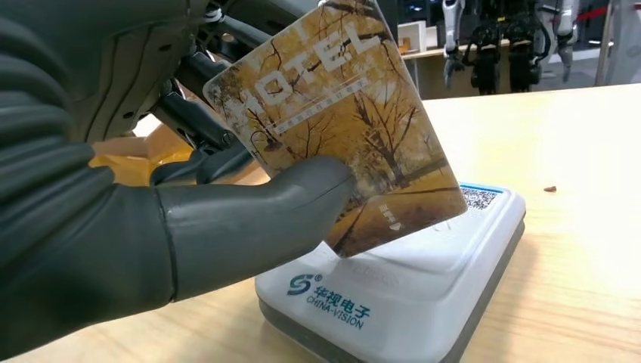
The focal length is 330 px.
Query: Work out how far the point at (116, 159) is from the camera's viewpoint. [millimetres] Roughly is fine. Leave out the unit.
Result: 252
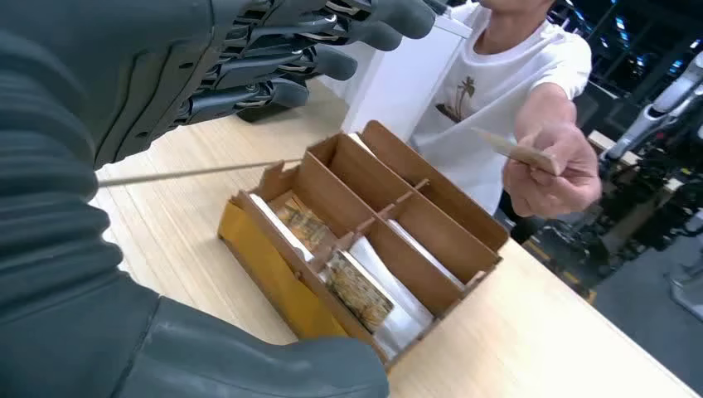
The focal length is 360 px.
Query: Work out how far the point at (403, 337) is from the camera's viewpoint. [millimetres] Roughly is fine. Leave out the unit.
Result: 274
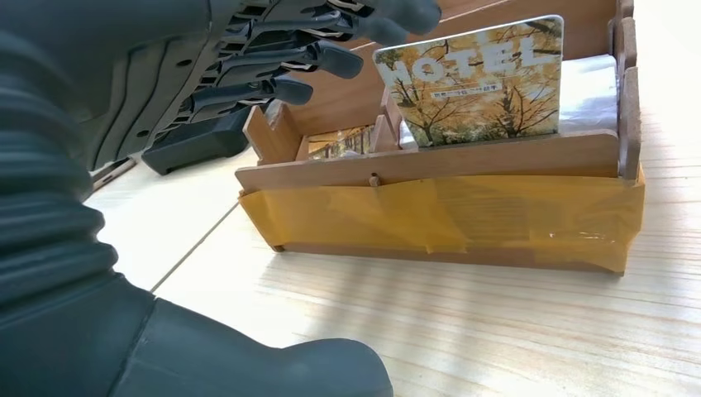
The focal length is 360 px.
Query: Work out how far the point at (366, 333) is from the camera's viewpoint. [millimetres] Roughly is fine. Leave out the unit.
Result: 171
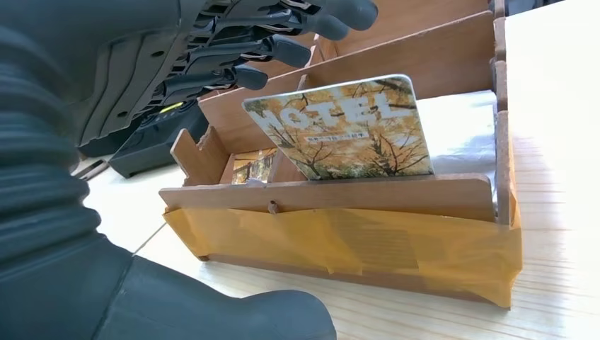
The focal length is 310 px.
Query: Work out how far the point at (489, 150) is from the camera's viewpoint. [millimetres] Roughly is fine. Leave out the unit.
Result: 121
